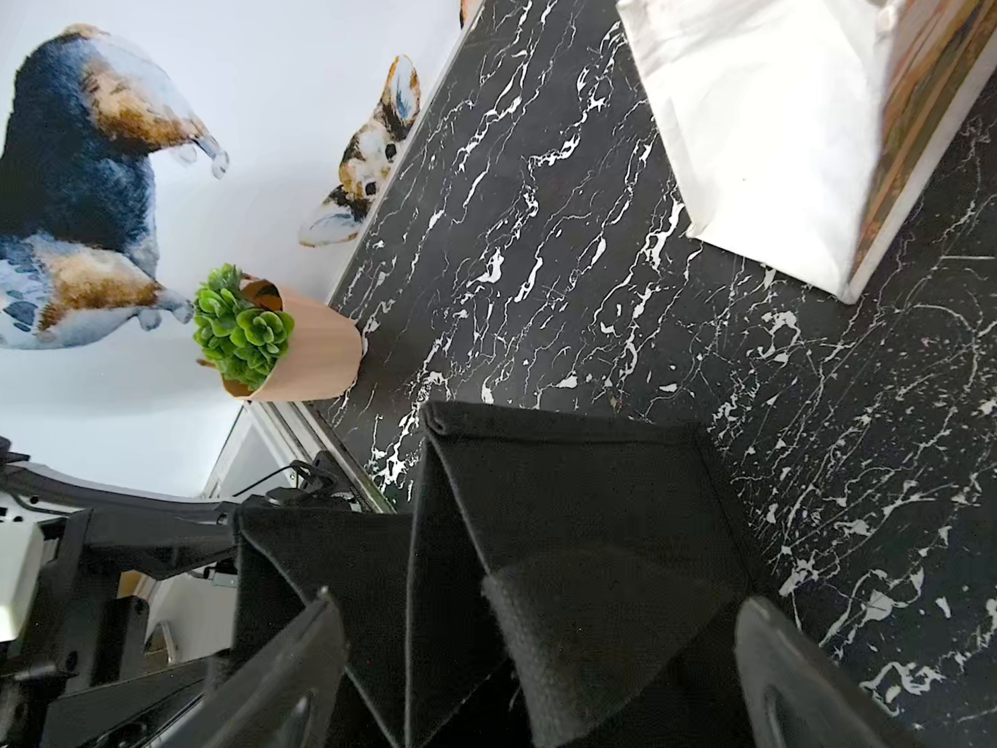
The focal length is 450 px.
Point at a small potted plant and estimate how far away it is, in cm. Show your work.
Pixel: (284, 349)
Endpoints: (248, 399), (294, 294)
Span in the image = √((294 - 248)² + (399 - 294)²) = 115 px
Physical span ≈ 12.4 cm
Distance from the camera = focal length × physical span / span in the image = 450 × 12.4 / 115 = 48.5 cm
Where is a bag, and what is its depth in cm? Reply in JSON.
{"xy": [817, 66], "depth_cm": 19.3}
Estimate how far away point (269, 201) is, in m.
0.62
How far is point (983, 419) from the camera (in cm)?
30.0
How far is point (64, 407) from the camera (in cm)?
56.8
